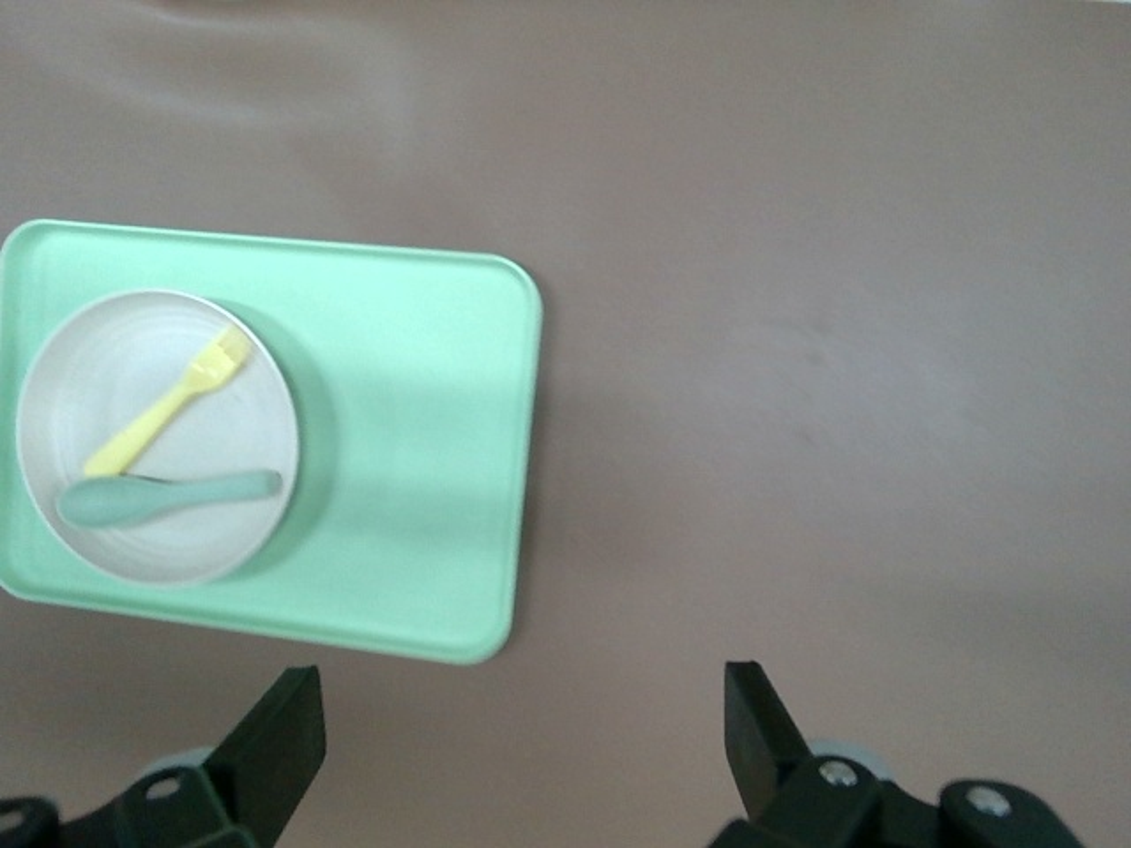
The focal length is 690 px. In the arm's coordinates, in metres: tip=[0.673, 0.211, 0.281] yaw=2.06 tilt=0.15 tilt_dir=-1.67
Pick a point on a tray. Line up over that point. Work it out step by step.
Tray: at (407, 348)
Spot straight below the gripper: (603, 504)
Gap right in the picture ≈ -0.128 m
Gap up in the picture ≈ 0.103 m
Picture right, in the arm's axes = (cos(yaw), sin(yaw)) = (cos(2.06), sin(2.06)) = (-0.470, 0.883)
Picture up, in the arm's axes = (-sin(yaw), cos(yaw)) = (-0.883, -0.470)
Move = gap right * picture right + gap up * picture up = -0.128 * (-0.470, 0.883) + 0.103 * (-0.883, -0.470) = (-0.031, -0.161) m
New position = tip + move = (0.673, 0.211) + (-0.031, -0.161) = (0.642, 0.050) m
Distance to move = sqrt((-0.031)^2 + (-0.161)^2) = 0.164 m
Lined up already (within 0.02 m)? 0.164 >= 0.02, so no
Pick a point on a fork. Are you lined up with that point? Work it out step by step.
Fork: at (221, 357)
Spot straight below the gripper: (603, 504)
Gap right in the picture ≈ -0.251 m
Gap up in the picture ≈ 0.099 m
Picture right, in the arm's axes = (cos(yaw), sin(yaw)) = (cos(2.06), sin(2.06)) = (-0.470, 0.883)
Picture up, in the arm's axes = (-sin(yaw), cos(yaw)) = (-0.883, -0.470)
Move = gap right * picture right + gap up * picture up = -0.251 * (-0.470, 0.883) + 0.099 * (-0.883, -0.470) = (0.031, -0.268) m
New position = tip + move = (0.673, 0.211) + (0.031, -0.268) = (0.704, -0.057) m
Distance to move = sqrt(0.031^2 + (-0.268)^2) = 0.270 m
Lined up (within 0.02 m)? 0.270 >= 0.02, so no
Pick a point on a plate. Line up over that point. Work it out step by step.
Plate: at (124, 348)
Spot straight below the gripper: (603, 504)
Gap right in the picture ≈ -0.326 m
Gap up in the picture ≈ 0.108 m
Picture right, in the arm's axes = (cos(yaw), sin(yaw)) = (cos(2.06), sin(2.06)) = (-0.470, 0.883)
Picture up, in the arm's axes = (-sin(yaw), cos(yaw)) = (-0.883, -0.470)
Move = gap right * picture right + gap up * picture up = -0.326 * (-0.470, 0.883) + 0.108 * (-0.883, -0.470) = (0.058, -0.339) m
New position = tip + move = (0.673, 0.211) + (0.058, -0.339) = (0.731, -0.128) m
Distance to move = sqrt(0.058^2 + (-0.339)^2) = 0.344 m
Lined up already (within 0.02 m)? 0.344 >= 0.02, so no
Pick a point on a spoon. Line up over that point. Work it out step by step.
Spoon: at (99, 502)
Spot straight below the gripper: (603, 504)
Gap right in the picture ≈ -0.336 m
Gap up in the picture ≈ 0.003 m
Picture right, in the arm's axes = (cos(yaw), sin(yaw)) = (cos(2.06), sin(2.06)) = (-0.470, 0.883)
Picture up, in the arm's axes = (-sin(yaw), cos(yaw)) = (-0.883, -0.470)
Move = gap right * picture right + gap up * picture up = -0.336 * (-0.470, 0.883) + 0.003 * (-0.883, -0.470) = (0.155, -0.298) m
New position = tip + move = (0.673, 0.211) + (0.155, -0.298) = (0.828, -0.087) m
Distance to move = sqrt(0.155^2 + (-0.298)^2) = 0.336 m
Lined up already (within 0.02 m)? 0.336 >= 0.02, so no
